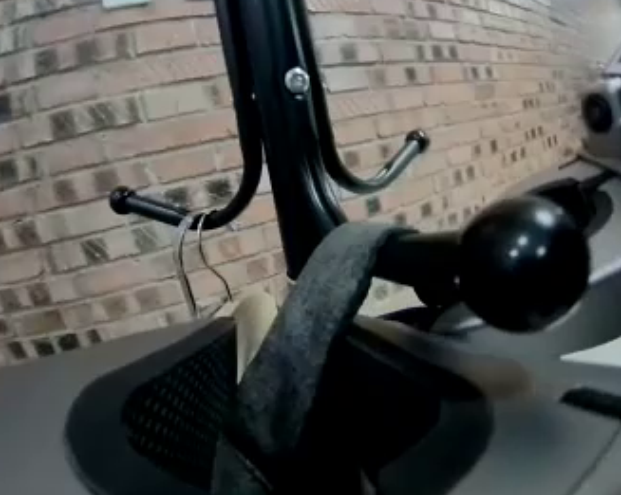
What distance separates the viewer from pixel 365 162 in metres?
0.63

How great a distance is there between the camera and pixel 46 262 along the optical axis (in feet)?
1.35

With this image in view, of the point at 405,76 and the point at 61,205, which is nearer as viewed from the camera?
the point at 61,205

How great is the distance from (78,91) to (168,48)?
179 mm

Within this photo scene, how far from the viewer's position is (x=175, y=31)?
378 mm

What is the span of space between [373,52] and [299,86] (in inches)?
22.92

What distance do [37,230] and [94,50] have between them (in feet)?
1.13

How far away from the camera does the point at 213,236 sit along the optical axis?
1.747ft

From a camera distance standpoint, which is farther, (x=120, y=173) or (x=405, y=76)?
(x=405, y=76)

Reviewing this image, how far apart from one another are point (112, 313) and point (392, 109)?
29.87 inches

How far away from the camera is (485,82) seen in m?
0.75

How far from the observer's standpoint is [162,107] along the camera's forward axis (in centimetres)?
41.8

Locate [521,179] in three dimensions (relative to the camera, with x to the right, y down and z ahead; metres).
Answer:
(0.813, -0.223, 0.962)

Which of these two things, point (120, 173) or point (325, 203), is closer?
point (325, 203)

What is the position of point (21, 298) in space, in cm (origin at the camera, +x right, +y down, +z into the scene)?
(-54.6, 13.3, 40.8)

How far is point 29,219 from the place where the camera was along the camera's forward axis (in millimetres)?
376

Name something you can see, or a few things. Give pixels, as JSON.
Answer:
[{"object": "ball-tipped hook", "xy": [523, 260]}]

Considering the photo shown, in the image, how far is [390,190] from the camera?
68.4 cm
